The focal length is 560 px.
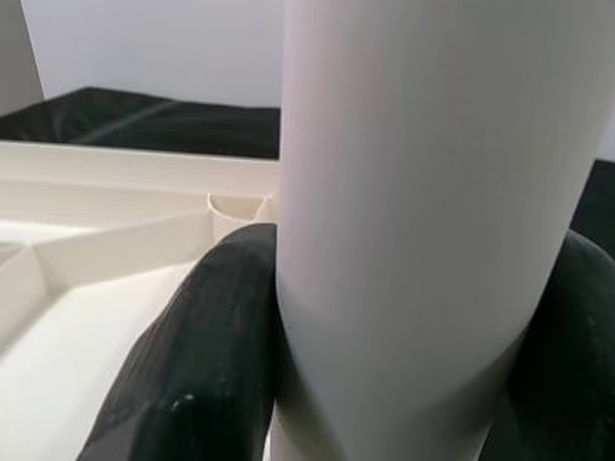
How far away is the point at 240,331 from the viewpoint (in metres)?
0.063

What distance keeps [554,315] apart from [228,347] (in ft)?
0.127

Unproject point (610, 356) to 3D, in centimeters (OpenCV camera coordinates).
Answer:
(3.2, 1.3, 5.9)

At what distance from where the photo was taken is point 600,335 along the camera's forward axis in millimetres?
60

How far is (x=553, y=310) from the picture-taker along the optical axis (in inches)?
2.65

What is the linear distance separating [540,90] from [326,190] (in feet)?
0.078

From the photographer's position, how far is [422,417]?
2.72 inches

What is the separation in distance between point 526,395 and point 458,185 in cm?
3.3

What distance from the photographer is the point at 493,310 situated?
6.3 centimetres

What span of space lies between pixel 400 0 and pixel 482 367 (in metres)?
0.043

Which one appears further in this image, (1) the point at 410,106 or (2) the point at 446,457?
(2) the point at 446,457

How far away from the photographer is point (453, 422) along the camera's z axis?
0.234 feet

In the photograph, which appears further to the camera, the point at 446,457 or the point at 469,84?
the point at 446,457

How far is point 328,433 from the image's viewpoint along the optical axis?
0.074m

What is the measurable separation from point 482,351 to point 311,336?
0.066 ft

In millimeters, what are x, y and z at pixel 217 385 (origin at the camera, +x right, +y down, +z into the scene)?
(-9, 16, 59)

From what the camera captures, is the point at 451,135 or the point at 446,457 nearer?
the point at 451,135

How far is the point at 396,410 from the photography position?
6.8 centimetres

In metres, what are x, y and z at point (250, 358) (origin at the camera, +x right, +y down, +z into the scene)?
(-0.006, 0.014, 0.062)

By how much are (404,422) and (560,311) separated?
23 millimetres

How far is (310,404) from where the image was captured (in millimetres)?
73
